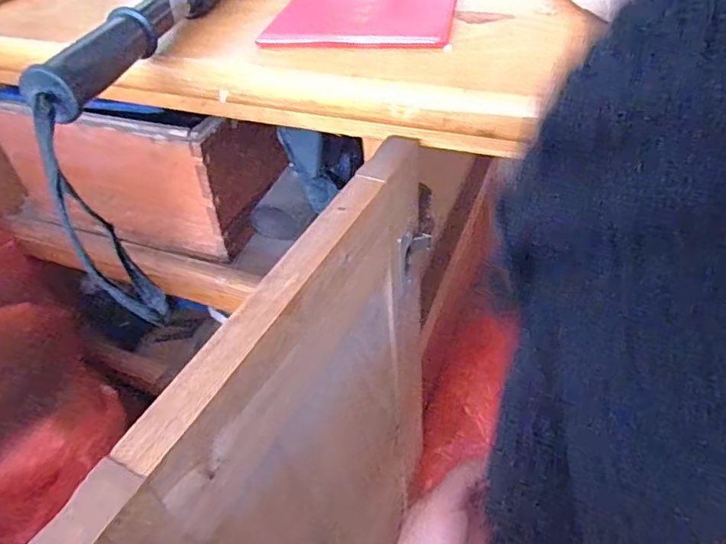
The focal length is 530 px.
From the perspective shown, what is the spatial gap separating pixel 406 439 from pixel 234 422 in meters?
0.361

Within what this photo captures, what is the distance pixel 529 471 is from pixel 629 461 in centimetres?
4.4

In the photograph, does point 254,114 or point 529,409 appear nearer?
point 529,409

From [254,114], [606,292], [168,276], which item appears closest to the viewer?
[606,292]

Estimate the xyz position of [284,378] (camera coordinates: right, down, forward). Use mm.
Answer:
(-40, 55, 282)

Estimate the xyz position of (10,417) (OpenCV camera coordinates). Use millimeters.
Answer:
(-332, 136, 519)

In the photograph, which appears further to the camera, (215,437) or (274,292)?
(274,292)

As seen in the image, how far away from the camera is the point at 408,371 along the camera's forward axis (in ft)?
1.769

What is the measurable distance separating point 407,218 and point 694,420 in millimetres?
213

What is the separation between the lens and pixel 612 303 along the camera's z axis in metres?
0.225

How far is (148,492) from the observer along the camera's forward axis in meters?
0.205

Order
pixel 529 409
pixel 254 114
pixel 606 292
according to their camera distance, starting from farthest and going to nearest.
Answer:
1. pixel 254 114
2. pixel 529 409
3. pixel 606 292

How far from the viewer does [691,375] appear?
22.6cm

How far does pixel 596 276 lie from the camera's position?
222 mm

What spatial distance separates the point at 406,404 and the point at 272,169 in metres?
0.306

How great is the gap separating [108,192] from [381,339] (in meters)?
0.370

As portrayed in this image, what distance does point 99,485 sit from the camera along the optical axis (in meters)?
0.198

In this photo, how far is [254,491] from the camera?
0.291m

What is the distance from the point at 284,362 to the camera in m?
0.275

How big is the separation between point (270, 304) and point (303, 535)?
20.7cm

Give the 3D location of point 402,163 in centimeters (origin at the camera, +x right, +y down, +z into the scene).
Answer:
(2.7, -7.2, 34.5)

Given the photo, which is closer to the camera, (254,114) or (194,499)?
(194,499)

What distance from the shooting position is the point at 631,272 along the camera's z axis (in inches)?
8.63
